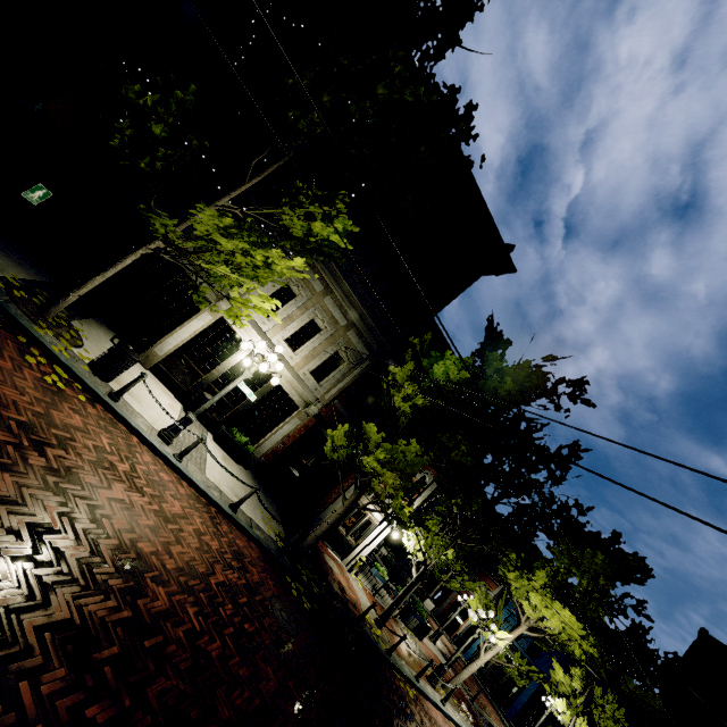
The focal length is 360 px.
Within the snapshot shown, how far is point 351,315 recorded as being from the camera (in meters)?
14.2

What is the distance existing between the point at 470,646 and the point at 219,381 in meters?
38.0

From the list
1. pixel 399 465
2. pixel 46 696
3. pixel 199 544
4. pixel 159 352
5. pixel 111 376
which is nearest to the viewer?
pixel 46 696

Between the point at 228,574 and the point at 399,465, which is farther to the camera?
the point at 399,465

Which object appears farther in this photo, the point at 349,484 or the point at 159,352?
the point at 349,484

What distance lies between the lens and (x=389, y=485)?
10.2 m

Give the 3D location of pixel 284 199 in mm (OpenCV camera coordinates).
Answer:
(-1758, -3655, 8094)

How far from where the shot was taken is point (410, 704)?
11094 millimetres

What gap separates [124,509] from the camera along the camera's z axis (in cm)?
591

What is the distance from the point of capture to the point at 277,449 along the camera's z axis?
47.4 ft

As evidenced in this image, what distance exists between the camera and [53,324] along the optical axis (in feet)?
26.8

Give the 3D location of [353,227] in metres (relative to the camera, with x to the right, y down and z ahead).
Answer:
(-0.23, -3.29, 8.81)

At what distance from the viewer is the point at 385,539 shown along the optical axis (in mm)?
20953

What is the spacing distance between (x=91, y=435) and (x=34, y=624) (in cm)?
384

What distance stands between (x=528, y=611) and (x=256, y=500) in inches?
497

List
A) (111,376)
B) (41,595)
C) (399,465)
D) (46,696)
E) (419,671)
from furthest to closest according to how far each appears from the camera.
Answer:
(419,671) → (399,465) → (111,376) → (41,595) → (46,696)

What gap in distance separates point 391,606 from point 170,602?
1110cm

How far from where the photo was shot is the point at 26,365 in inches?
255

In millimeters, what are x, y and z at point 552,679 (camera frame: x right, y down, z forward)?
(13300, 22247, 25562)

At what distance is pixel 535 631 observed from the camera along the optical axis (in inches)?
655

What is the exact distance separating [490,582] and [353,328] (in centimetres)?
3435

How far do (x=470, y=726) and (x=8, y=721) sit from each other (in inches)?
746

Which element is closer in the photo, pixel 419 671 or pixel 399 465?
pixel 399 465
